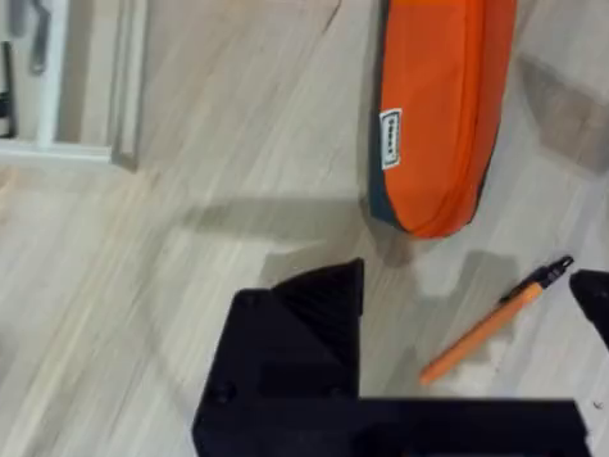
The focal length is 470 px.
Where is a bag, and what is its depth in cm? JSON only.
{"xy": [439, 116], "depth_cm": 26.8}
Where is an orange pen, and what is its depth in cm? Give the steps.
Position in the image: (496, 320)
Endpoints: (424, 383), (566, 255)
Span in the image = √((566 - 424)² + (383 - 255)²) = 191 px
True span ≈ 14.5 cm
Depth = focal length · true span / span in the image = 470 · 14.5 / 191 = 35.7 cm
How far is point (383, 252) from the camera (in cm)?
34.6
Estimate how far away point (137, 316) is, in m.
0.33
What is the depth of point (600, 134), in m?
0.36
